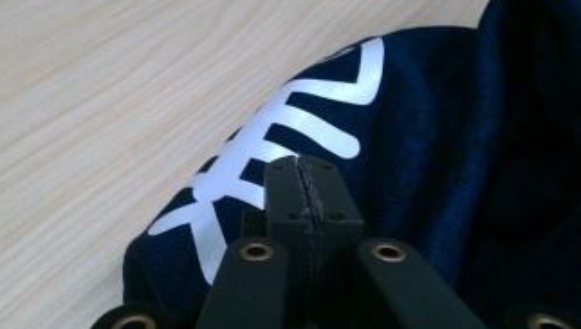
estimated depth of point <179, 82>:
24.2 centimetres
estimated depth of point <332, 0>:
30.8 centimetres
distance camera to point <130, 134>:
21.5 centimetres
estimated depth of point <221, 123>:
22.5 centimetres
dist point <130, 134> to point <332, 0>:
19.0 centimetres
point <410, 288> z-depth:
6.4 centimetres
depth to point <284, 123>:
15.6 centimetres
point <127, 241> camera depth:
17.9 centimetres
